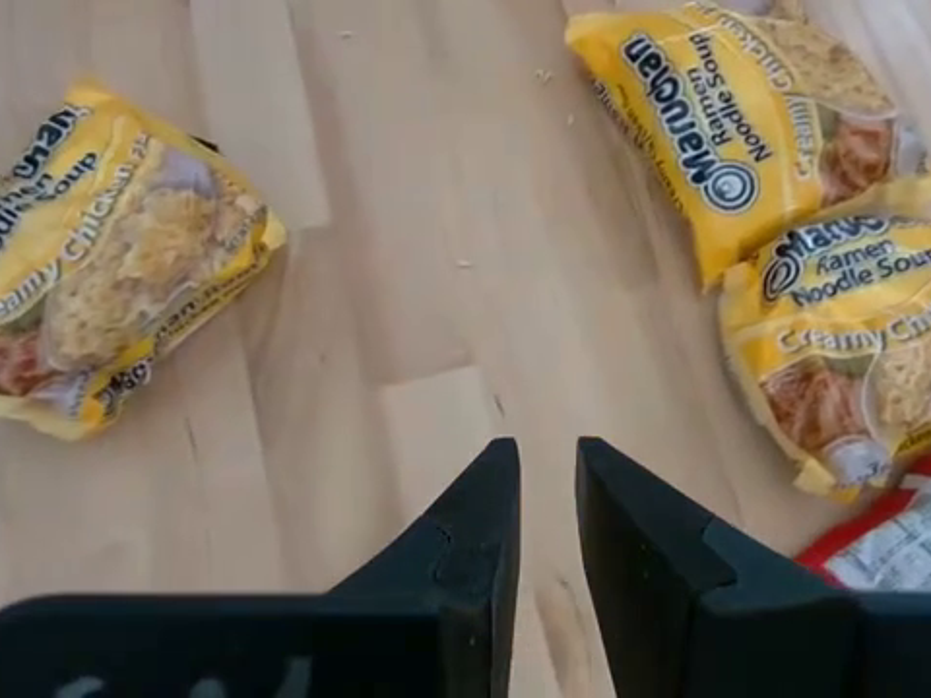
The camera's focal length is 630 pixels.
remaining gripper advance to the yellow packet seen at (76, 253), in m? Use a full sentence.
Moving straight along its axis, the tool tip reaches the level of the yellow packet seen at (76, 253) after 0.132 meters.

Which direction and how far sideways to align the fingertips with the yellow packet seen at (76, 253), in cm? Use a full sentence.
The side-to-side move that centers the gripper on the yellow packet seen at (76, 253) is 16.4 centimeters left.

